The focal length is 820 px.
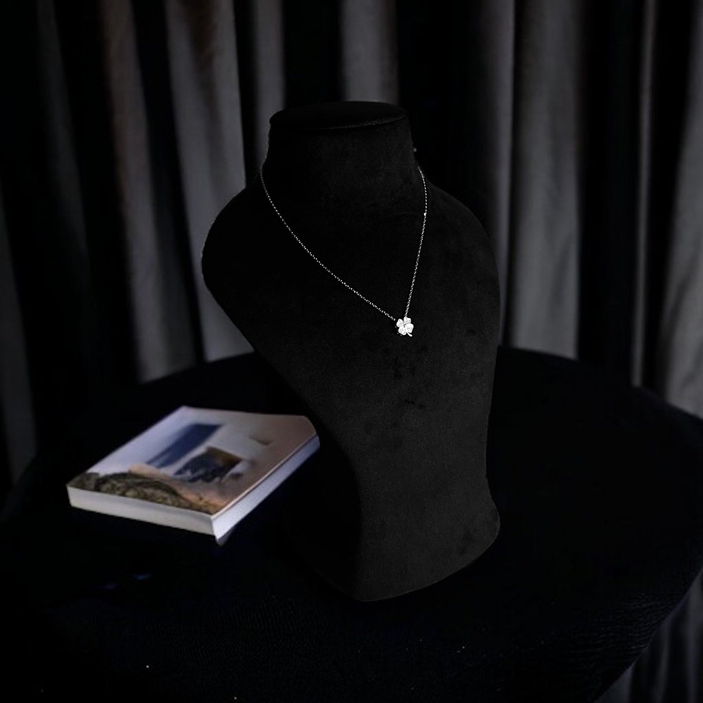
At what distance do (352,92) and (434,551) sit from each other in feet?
2.34

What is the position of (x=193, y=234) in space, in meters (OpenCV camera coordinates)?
(-0.24, -0.17, 1.22)

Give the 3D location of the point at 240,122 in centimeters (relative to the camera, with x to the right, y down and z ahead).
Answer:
(-16, -33, 117)

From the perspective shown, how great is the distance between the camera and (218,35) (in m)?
1.12

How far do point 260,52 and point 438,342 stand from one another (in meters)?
0.68

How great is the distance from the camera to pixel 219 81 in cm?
114

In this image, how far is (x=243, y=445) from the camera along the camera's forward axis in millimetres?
814

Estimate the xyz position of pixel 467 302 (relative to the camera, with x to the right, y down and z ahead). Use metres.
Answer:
(0.09, -0.04, 0.65)

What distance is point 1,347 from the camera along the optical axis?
1.33 m

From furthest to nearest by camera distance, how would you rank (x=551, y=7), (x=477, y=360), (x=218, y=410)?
(x=551, y=7), (x=218, y=410), (x=477, y=360)

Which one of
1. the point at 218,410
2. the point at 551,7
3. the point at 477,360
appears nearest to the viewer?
the point at 477,360

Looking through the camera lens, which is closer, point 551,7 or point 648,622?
point 648,622

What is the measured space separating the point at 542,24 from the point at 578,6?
0.06 meters

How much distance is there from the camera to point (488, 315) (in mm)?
661

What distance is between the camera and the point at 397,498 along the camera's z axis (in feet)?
2.08

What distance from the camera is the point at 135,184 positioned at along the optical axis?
3.97 ft

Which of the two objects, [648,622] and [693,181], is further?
[693,181]

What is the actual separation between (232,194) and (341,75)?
0.24 meters

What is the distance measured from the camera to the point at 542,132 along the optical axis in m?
1.19

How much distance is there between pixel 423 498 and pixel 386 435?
69 mm

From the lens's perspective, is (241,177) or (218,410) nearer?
(218,410)

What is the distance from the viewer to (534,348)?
1321mm

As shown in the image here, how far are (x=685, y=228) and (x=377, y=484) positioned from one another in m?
0.76
